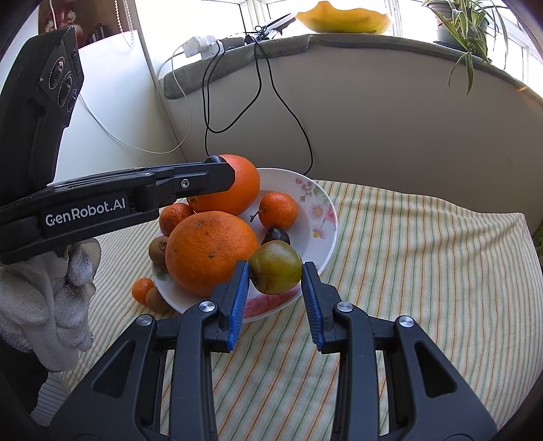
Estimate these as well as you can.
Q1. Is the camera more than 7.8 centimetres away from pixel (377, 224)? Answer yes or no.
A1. yes

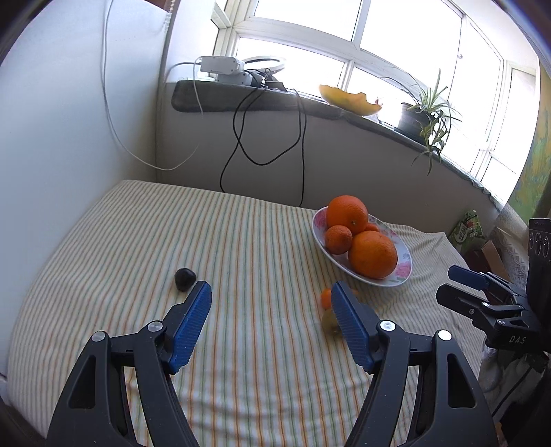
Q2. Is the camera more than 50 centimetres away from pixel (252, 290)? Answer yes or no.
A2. no

